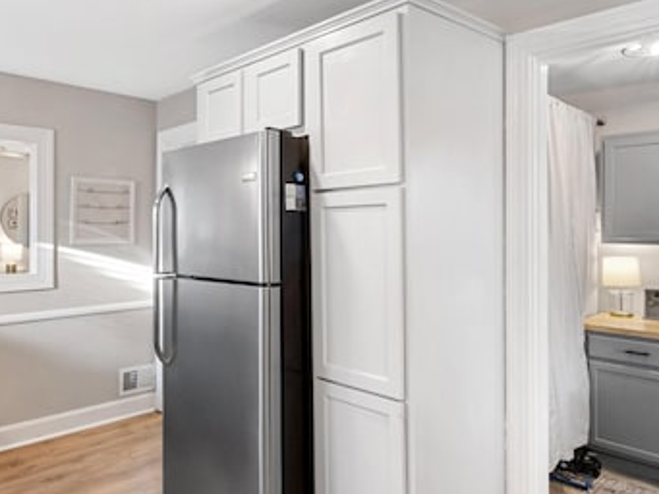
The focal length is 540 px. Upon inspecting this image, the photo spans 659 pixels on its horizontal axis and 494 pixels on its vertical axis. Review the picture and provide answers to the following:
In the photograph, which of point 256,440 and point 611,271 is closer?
point 256,440

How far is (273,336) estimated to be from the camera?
6.65ft

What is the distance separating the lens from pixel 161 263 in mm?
2436

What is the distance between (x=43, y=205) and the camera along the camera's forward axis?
356cm

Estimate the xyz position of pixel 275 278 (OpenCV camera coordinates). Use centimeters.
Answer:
(-21, 12, 202)

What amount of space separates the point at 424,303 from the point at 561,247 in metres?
1.54

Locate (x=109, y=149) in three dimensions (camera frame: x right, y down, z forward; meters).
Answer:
(-1.65, -0.73, 3.91)

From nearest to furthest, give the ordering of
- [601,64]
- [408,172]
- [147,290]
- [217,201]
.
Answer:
[408,172] → [217,201] → [601,64] → [147,290]

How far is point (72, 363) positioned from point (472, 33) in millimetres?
3289

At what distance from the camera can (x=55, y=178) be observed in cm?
359

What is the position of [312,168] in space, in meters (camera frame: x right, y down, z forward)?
(-0.08, -0.30, 2.09)

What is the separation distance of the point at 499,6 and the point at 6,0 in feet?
6.99

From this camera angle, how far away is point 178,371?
7.82 ft

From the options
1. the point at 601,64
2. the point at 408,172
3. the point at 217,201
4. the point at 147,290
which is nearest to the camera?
the point at 408,172

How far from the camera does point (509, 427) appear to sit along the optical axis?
2274 mm

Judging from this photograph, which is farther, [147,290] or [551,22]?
[147,290]

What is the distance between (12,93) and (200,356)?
2.40 meters

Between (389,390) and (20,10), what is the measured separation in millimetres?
2336

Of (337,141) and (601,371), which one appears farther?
(601,371)

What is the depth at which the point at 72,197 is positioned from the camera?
12.1 feet

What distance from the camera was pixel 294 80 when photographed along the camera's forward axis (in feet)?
6.94

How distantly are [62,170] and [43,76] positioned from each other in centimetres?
64

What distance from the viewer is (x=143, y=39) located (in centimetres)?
282
